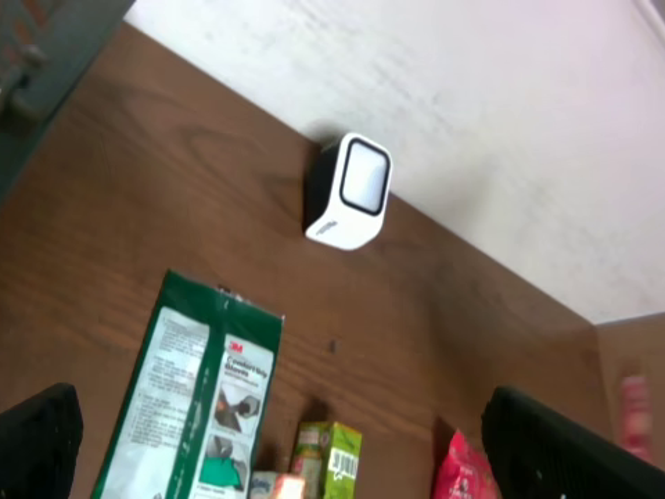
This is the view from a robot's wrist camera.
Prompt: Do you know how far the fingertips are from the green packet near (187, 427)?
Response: 327 mm

